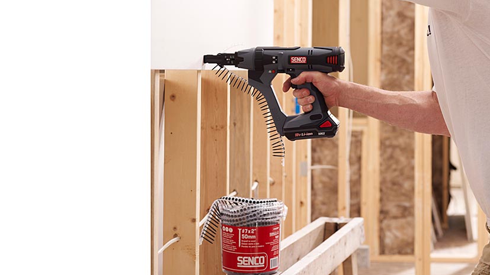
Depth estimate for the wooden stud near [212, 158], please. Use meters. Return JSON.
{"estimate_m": 2.28}

